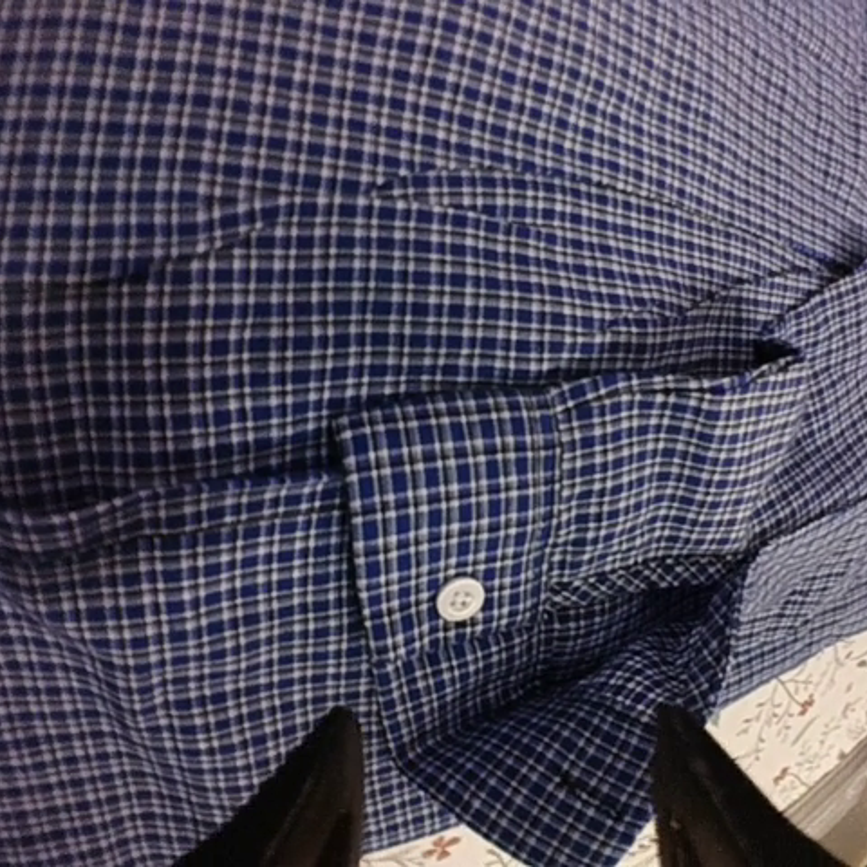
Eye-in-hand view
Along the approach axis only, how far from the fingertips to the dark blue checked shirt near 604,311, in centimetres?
10.2 centimeters
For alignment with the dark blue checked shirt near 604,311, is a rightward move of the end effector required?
Yes
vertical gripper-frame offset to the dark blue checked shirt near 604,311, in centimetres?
Up 4.4 centimeters
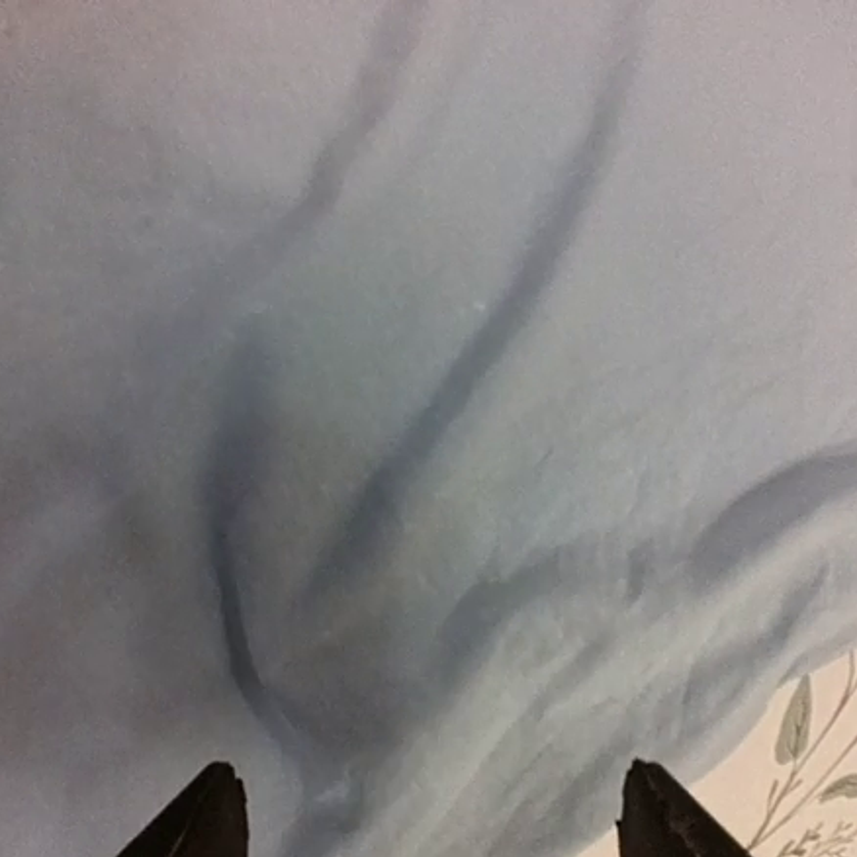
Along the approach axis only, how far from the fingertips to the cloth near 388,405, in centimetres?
6.4 centimeters
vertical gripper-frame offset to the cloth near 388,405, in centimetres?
Up 3.9 centimeters
